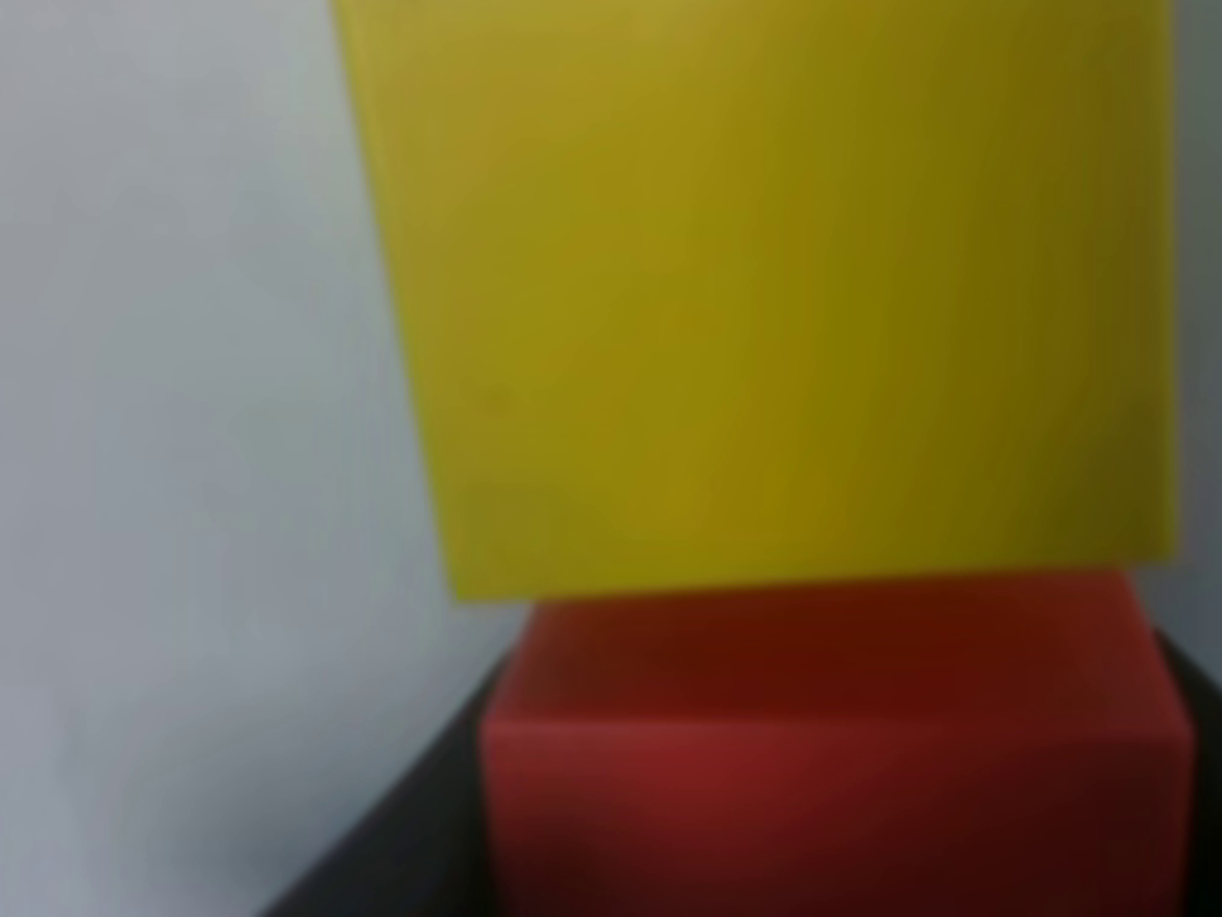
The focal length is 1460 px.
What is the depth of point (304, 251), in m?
0.113
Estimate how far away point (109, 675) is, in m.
0.125
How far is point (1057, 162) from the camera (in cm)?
7.5
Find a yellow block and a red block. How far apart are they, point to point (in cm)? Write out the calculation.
Yellow block: pixel (751, 196), depth ≈ 7.6 cm
Red block: pixel (838, 747), depth ≈ 9.4 cm
Difference across the image ≈ 3.4 cm
Depth difference = 9.4 − 7.6 = 1.8 cm
Distance = √(difference across the image² + depth difference²) = √(3.4² + 1.8²) = 3.8 cm
